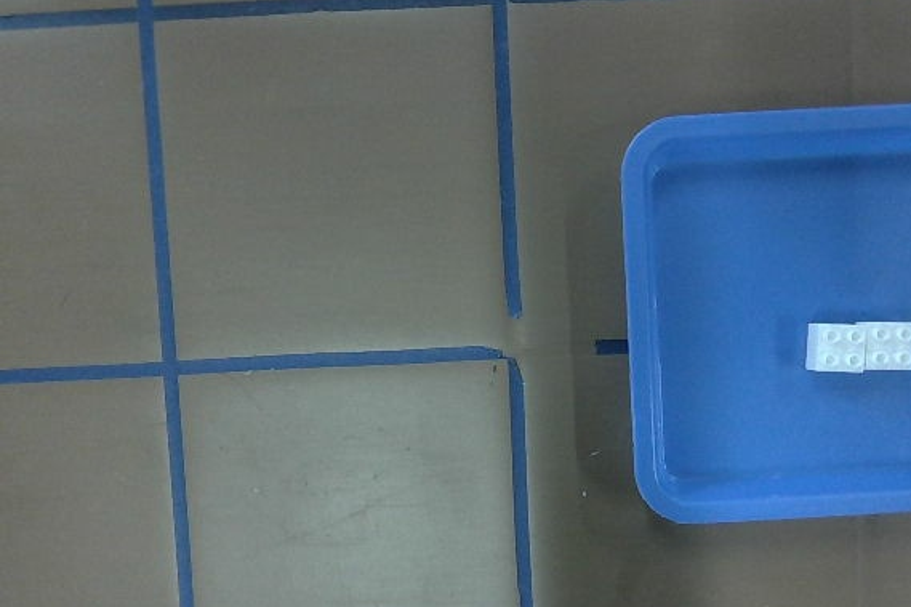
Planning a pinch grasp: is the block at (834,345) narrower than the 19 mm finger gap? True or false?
false

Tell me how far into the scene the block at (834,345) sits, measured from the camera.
It's about 49.3 cm away.

